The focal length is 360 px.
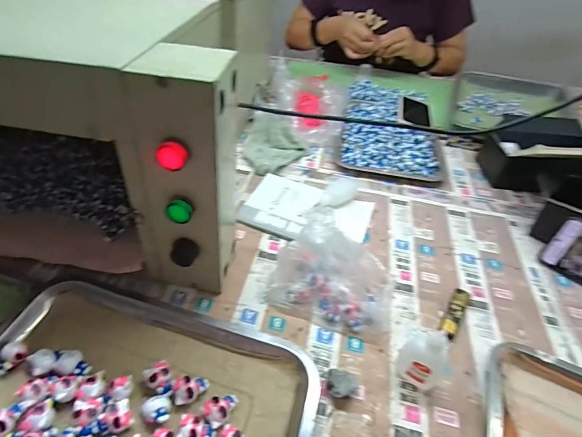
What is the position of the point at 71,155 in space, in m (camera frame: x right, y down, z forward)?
(-0.360, -0.103, 0.555)

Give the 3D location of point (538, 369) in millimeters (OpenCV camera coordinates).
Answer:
(272, 168, 433)

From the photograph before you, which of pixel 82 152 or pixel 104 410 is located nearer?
pixel 104 410

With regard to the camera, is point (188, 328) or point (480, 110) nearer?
point (188, 328)

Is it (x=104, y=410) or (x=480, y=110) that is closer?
(x=104, y=410)

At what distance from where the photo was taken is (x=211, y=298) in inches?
17.99

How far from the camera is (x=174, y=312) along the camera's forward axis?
1.448 feet

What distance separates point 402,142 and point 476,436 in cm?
52.8

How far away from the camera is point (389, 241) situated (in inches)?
22.66

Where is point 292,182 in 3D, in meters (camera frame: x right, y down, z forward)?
(0.000, -0.066, 0.657)

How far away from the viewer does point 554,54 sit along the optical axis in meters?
1.79

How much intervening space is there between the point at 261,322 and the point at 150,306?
0.469ft

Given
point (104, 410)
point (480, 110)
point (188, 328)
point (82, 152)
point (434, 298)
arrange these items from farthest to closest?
point (480, 110) > point (82, 152) > point (434, 298) > point (188, 328) > point (104, 410)

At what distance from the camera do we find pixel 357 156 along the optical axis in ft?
2.37

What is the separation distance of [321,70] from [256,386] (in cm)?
87.0

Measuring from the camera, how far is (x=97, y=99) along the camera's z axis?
31.2 cm

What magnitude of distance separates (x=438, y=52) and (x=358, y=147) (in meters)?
0.51

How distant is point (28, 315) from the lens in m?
0.39

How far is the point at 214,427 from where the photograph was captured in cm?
33.7

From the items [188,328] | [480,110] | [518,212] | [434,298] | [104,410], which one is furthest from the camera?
[480,110]

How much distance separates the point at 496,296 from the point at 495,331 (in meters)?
0.06

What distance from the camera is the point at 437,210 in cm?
64.4

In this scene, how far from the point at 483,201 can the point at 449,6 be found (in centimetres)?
62.7
